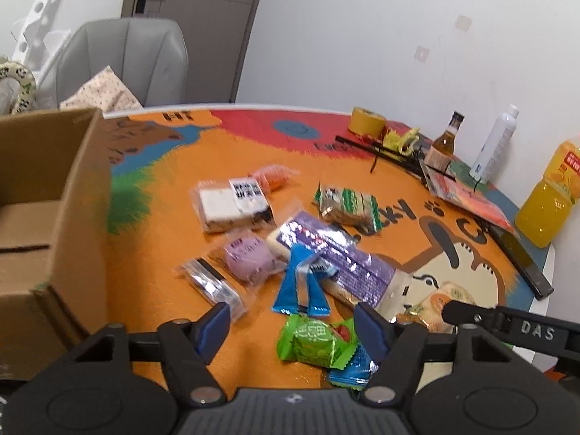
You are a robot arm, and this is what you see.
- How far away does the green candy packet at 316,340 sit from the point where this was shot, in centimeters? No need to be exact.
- Estimated at 18cm.
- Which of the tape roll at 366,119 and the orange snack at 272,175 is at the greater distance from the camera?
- the tape roll
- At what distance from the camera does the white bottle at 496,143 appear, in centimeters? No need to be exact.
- 60cm.
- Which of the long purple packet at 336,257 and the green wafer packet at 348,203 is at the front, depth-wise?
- The long purple packet is the nearer one.
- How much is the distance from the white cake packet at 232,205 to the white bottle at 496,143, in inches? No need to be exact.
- About 27in apart.
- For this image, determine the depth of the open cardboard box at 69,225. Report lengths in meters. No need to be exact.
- Roughly 0.11m.
